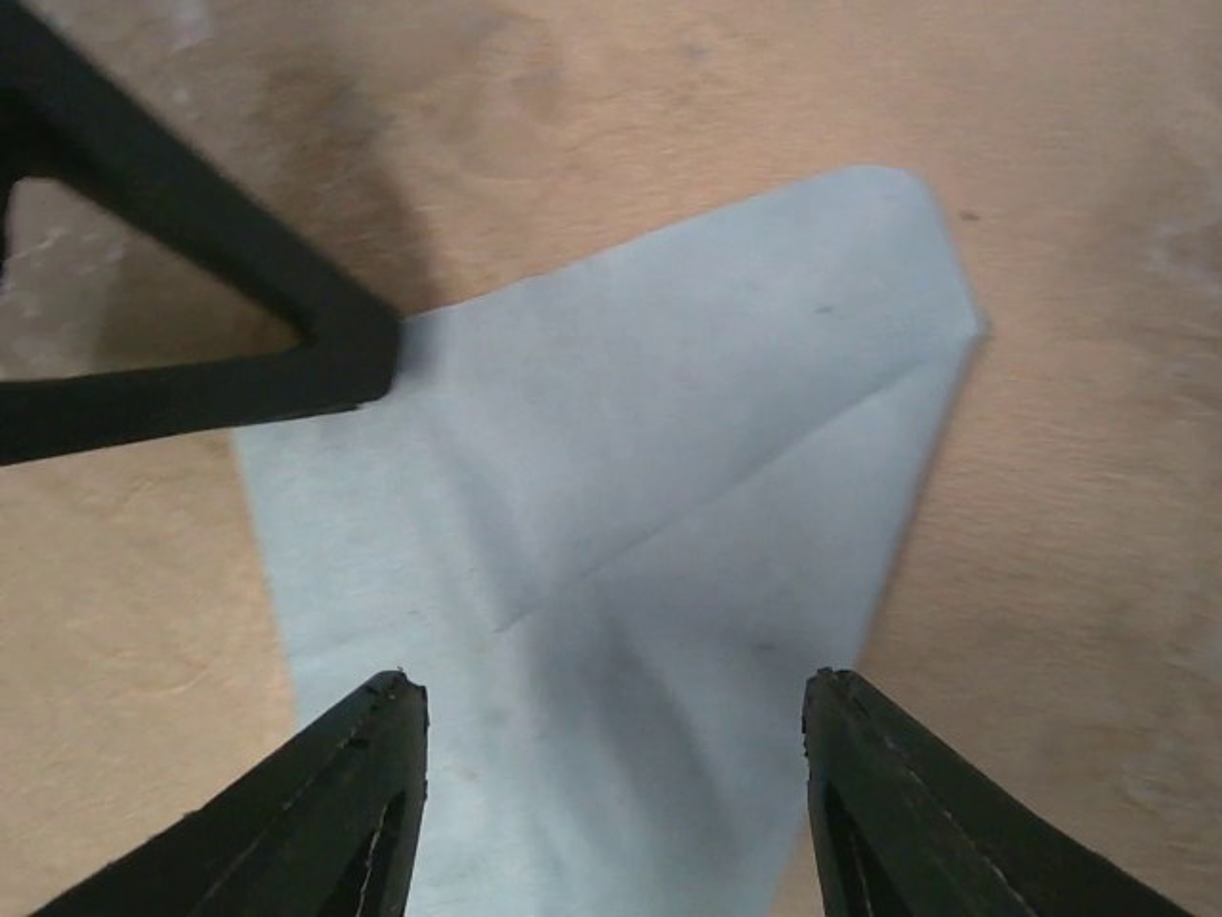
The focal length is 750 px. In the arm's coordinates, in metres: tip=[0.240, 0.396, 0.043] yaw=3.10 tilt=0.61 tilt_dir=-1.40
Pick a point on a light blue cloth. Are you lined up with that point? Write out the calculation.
Light blue cloth: pixel (613, 516)
Going straight down, the gripper lands at: (644, 677)
Offset right in the picture: about -0.005 m
Offset up in the picture: about 0.027 m
Picture right, in the arm's axes = (cos(yaw), sin(yaw)) = (cos(3.10), sin(3.10)) = (-0.999, 0.042)
Picture up, in the arm's axes = (-sin(yaw), cos(yaw)) = (-0.042, -0.999)
Move = offset right * picture right + offset up * picture up = -0.005 * (-0.999, 0.042) + 0.027 * (-0.042, -0.999) = (0.004, -0.027) m
New position = tip + move = (0.240, 0.396) + (0.004, -0.027) = (0.244, 0.369) m
Length of the move = sqrt(0.004^2 + (-0.027)^2) = 0.027 m
Lined up (within 0.02 m)? 0.027 >= 0.02, so no
